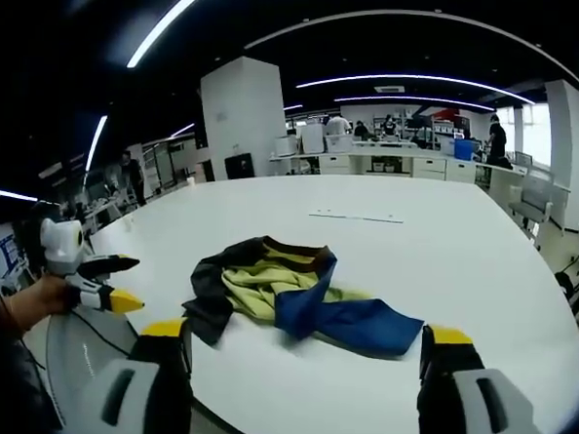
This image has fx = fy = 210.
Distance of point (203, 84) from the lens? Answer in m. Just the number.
2.72

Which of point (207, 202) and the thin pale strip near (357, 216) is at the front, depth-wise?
thin pale strip near (357, 216)

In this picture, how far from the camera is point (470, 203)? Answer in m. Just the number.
0.57

